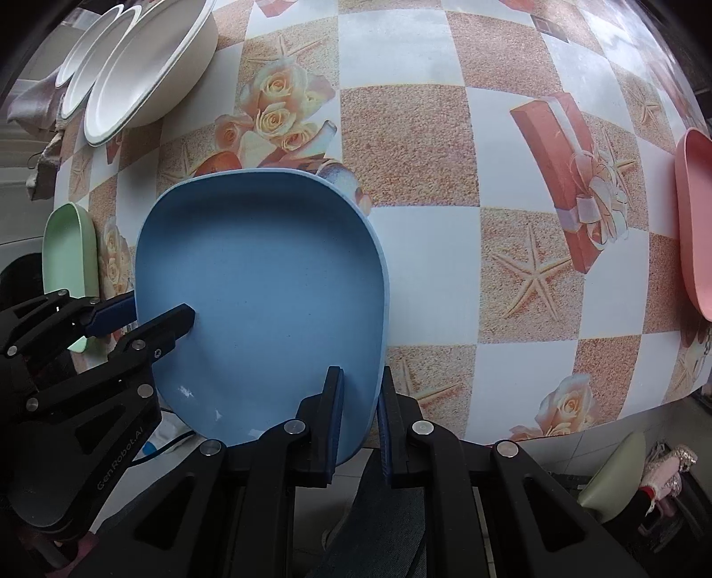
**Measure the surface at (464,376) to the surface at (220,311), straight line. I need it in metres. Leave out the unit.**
0.197

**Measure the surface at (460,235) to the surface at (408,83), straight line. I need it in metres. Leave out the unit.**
0.137

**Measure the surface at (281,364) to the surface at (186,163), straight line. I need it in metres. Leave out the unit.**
0.234

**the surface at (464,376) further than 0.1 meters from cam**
Yes

